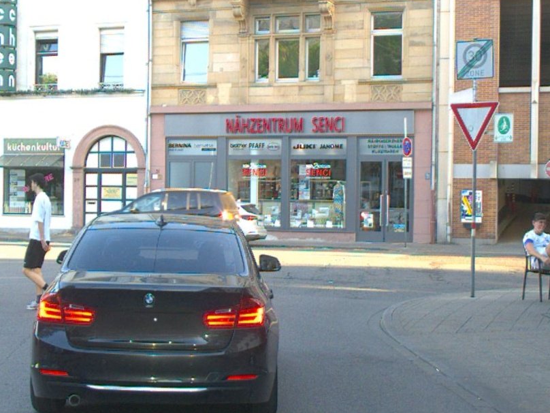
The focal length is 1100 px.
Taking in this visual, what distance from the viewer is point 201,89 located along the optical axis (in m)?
40.4

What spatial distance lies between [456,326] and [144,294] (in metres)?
7.49

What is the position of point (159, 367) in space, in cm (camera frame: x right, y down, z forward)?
(-73, 97, 695)

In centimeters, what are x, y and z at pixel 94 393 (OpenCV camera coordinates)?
(-115, 114, 702)

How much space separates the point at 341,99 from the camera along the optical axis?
38.8m

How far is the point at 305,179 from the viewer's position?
3994cm

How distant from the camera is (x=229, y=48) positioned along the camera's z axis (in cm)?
4004

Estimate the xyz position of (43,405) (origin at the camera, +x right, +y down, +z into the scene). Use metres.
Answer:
(-1.59, 1.31, 7.53)

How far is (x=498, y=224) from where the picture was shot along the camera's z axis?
37.4 meters

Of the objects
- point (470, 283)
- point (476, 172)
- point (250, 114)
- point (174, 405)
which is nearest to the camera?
point (174, 405)

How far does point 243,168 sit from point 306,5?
691 cm

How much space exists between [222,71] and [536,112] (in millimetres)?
11234

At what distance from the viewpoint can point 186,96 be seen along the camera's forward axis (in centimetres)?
4059

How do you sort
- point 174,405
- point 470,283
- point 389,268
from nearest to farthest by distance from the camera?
point 174,405
point 470,283
point 389,268

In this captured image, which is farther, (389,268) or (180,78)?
(180,78)

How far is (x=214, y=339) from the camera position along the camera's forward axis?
7.09m

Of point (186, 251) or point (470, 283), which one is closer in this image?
point (186, 251)

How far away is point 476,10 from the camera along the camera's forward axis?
37396 mm

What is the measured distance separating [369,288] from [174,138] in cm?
2244

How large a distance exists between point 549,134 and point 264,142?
32.6 feet

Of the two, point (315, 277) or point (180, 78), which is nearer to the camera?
point (315, 277)

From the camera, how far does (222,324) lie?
7.15 meters

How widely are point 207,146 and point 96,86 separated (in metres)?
4.94
